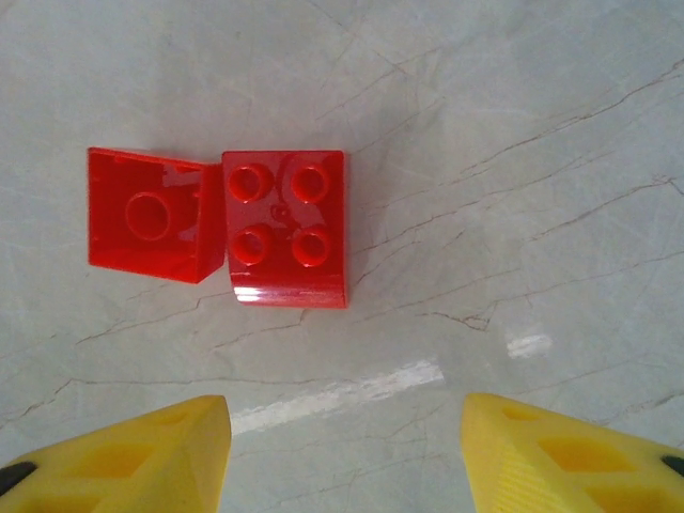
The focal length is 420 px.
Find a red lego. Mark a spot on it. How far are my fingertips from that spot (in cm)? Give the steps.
Where the fingertips would meet: pixel (343, 416), depth ≈ 9.3 cm
Red lego: pixel (285, 211), depth ≈ 10.5 cm
Forward = object depth − fingertip depth = 10.5 − 9.3 = 1.2 cm
Right of the fingertips ≈ -1.4 cm
Down from the fingertips ≈ -4.7 cm
Total distance = √(forward² + right² + down²) = √(1.2² + (-1.4)² + (-4.7)²) = 5.0 cm
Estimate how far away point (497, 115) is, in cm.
11.4
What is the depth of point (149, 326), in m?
0.143
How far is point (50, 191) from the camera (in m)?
0.135
